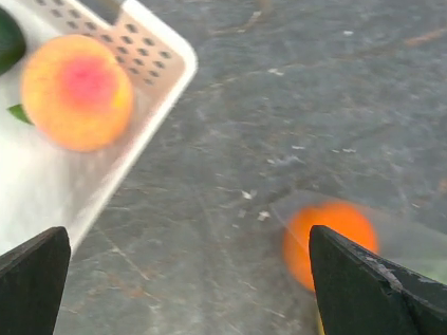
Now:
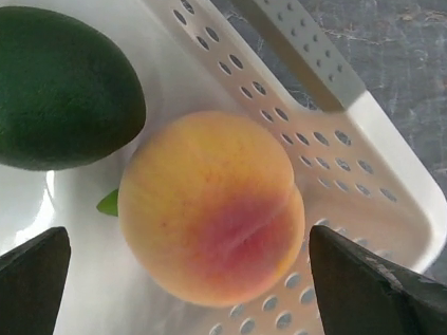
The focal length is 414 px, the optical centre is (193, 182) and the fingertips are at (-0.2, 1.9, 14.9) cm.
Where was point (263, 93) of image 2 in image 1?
[78, 17]
